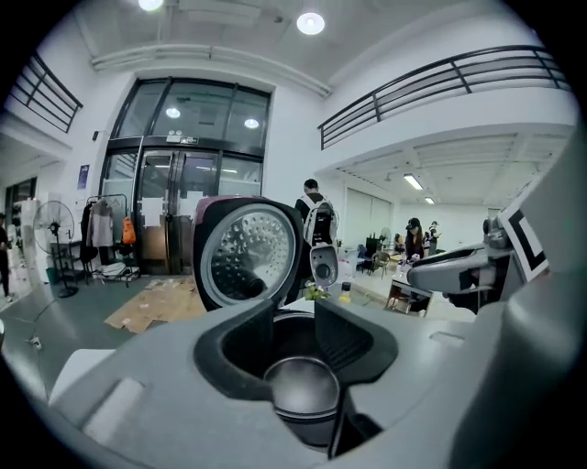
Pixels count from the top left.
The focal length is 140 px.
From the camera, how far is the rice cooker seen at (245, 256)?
Roughly 26 centimeters.
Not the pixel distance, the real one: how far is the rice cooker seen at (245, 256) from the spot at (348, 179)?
Just about 417 centimeters.
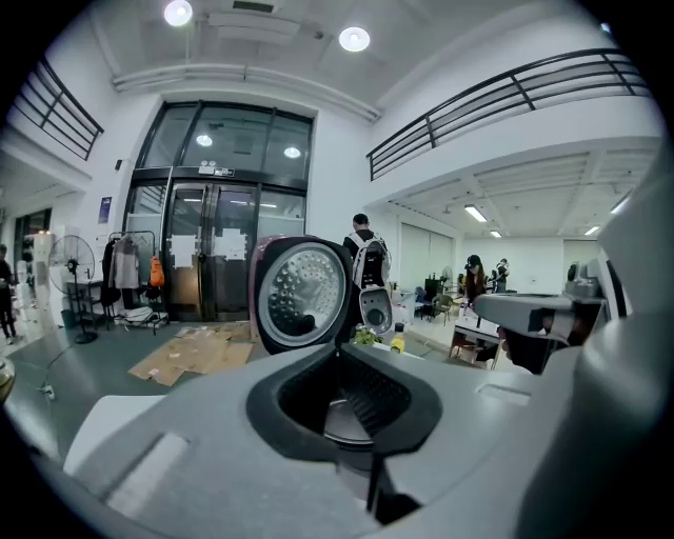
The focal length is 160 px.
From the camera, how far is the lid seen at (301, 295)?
Roughly 33 centimeters.
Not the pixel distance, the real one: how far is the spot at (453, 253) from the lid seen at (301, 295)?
Just about 682 centimeters.
